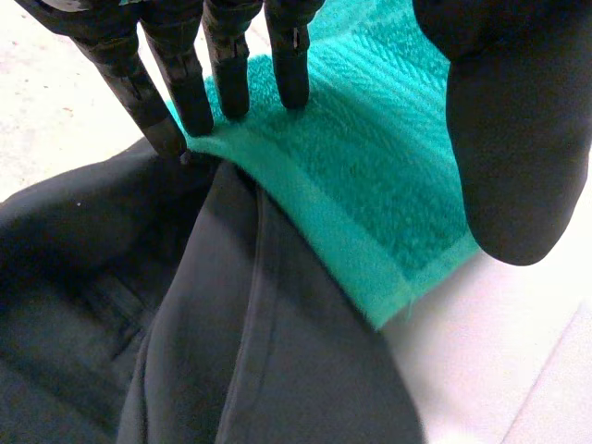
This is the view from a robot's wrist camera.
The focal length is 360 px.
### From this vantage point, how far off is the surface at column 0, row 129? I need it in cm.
Approx. 46.0 cm.

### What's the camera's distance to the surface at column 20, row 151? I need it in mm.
Approx. 476 mm.

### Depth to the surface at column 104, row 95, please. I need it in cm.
Approx. 50.5 cm.

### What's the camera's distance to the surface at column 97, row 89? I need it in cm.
Approx. 49.8 cm.

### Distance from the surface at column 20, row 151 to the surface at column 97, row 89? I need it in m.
Approx. 0.129 m.

